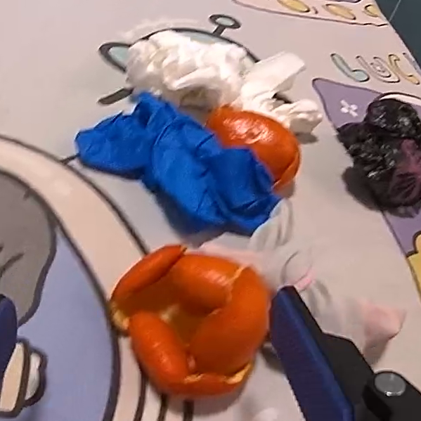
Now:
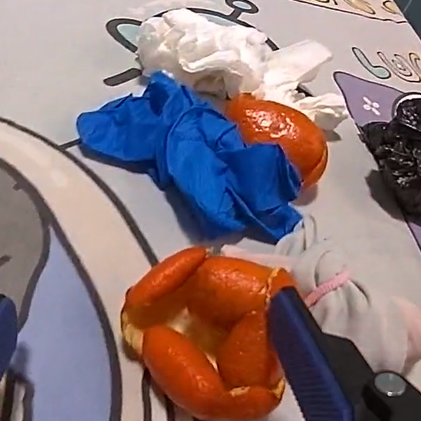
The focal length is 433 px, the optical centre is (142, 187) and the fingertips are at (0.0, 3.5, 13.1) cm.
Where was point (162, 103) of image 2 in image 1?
[147, 119]
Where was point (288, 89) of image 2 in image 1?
[264, 99]
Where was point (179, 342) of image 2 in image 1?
[160, 327]
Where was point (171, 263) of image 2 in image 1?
[150, 260]
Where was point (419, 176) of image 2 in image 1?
[388, 170]
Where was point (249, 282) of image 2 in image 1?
[220, 276]
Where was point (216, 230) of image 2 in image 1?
[199, 225]
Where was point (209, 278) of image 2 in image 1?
[184, 272]
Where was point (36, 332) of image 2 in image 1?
[47, 314]
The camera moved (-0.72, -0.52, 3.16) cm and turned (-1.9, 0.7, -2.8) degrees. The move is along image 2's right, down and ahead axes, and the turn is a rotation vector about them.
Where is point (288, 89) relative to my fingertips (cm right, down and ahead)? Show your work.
Same point in image 1: (264, 99)
Lens distortion: too large to triangulate
Estimated depth: about 25.7 cm
Right of the camera: about 9.2 cm
Down from the camera: about -6.2 cm
From the fingertips = (right, down, depth) - fingertips = (9.2, -6.2, 25.7) - (0.0, 3.5, 13.1) = (9.2, -9.7, 12.6) cm
Between the fingers? no
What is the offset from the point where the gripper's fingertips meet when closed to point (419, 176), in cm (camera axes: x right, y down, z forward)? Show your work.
Same point in image 1: (388, 170)
Lens distortion: too large to triangulate
Estimated depth: about 21.7 cm
Right of the camera: about 16.4 cm
Down from the camera: about -0.7 cm
From the fingertips = (right, down, depth) - fingertips = (16.4, -0.7, 21.7) - (0.0, 3.5, 13.1) = (16.4, -4.2, 8.6) cm
Between the fingers? no
